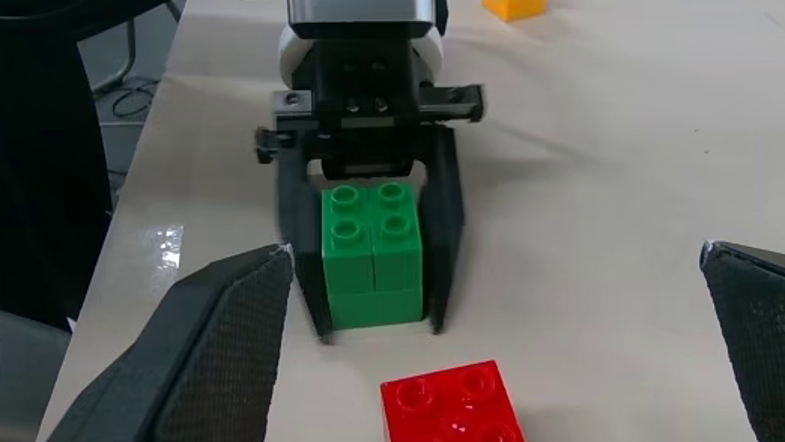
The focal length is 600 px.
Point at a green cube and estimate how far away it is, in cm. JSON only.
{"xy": [379, 238], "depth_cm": 18.2}
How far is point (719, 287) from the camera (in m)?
0.097
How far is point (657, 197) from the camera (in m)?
0.256
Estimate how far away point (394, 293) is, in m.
0.193
